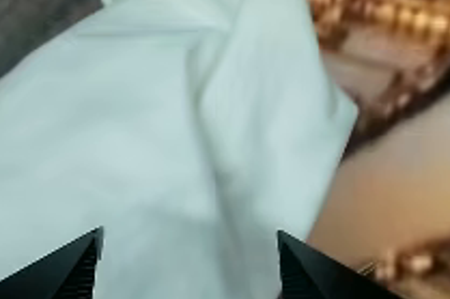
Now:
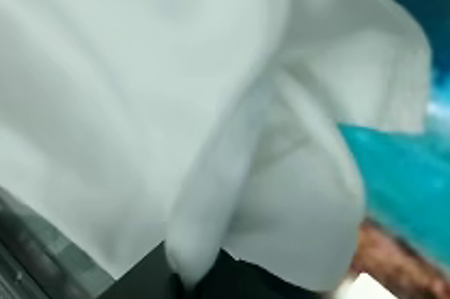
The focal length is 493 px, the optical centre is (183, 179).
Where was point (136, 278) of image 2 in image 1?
on the gripper
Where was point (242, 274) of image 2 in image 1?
on the gripper
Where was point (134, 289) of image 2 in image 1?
on the gripper
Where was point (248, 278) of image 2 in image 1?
on the gripper
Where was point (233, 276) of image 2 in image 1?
on the gripper
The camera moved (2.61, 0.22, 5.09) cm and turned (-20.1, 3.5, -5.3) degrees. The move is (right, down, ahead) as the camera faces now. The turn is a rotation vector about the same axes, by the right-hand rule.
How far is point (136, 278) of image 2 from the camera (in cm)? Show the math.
Same point in image 1: it moves with the camera, so can't triangulate
Depth by eye ≈ 14.4 cm
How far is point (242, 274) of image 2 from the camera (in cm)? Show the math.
Same point in image 1: it moves with the camera, so can't triangulate
Depth by eye ≈ 15.3 cm
